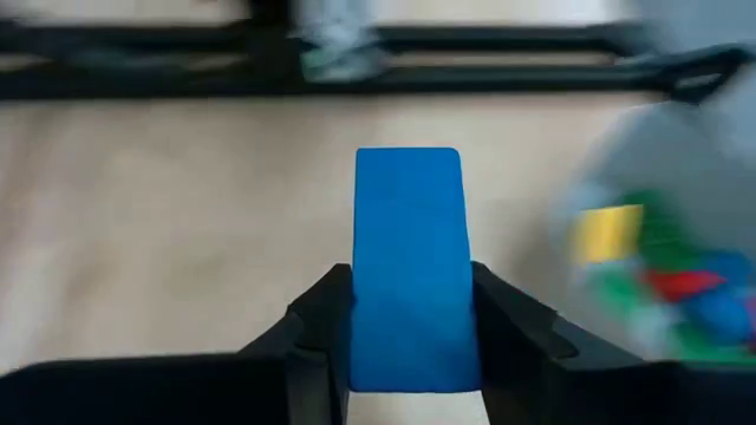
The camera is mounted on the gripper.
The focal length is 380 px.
Question: Could you tell me the width of the yellow block at (607, 229)?
a) 2 in
b) 1 in
c) 8 in
d) 4 in
Answer: a

Question: Please work out how wide the longer blue block at (414, 312) is. A rough figure will do.
Answer: 1 in

Question: Where along the depth axis is the longer blue block at (414, 312), counting from the camera?
a) 2 in
b) 3 in
Answer: b

